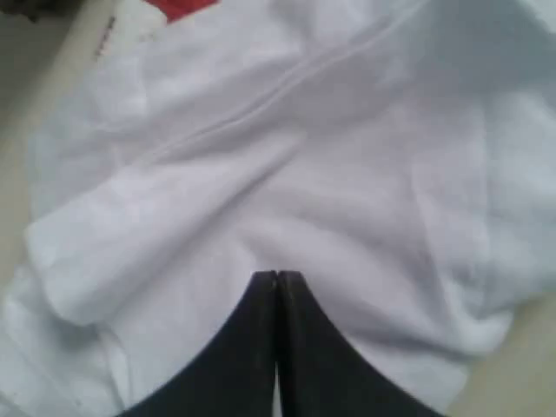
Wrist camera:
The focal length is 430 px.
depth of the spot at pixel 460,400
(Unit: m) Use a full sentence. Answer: The z-distance from the camera to the spot at pixel 460,400 is 0.137 m.
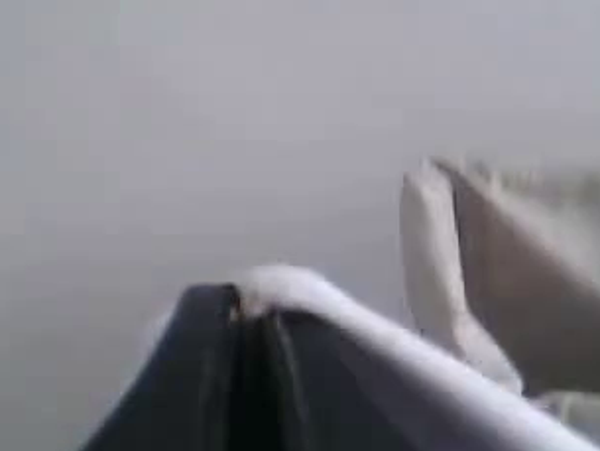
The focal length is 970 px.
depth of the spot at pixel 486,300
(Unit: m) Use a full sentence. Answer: The z-distance from the camera to the spot at pixel 486,300 is 0.606 m.
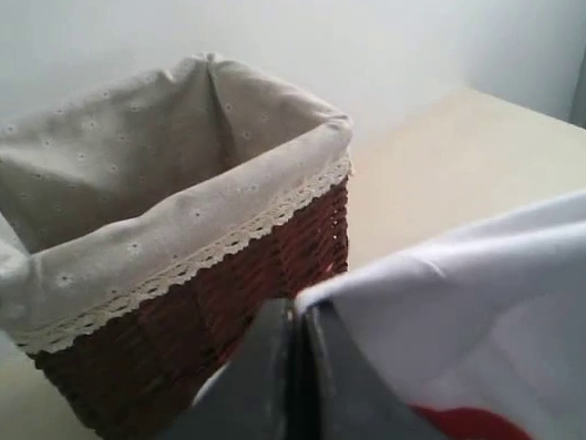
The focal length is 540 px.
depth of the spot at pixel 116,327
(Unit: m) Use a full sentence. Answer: The z-distance from the camera to the spot at pixel 116,327 is 0.387 m.
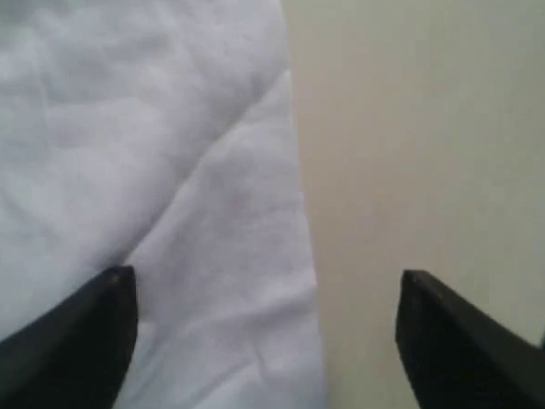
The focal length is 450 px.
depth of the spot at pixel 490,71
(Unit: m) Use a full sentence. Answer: The z-distance from the camera to the spot at pixel 490,71 is 0.149 m.
